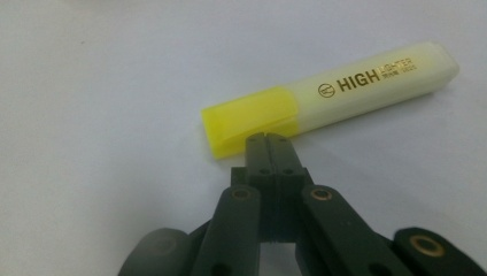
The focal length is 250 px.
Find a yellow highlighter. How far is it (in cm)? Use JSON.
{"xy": [291, 108], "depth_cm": 10.9}
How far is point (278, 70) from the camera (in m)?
0.133
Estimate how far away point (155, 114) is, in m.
0.127
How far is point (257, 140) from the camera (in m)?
0.090
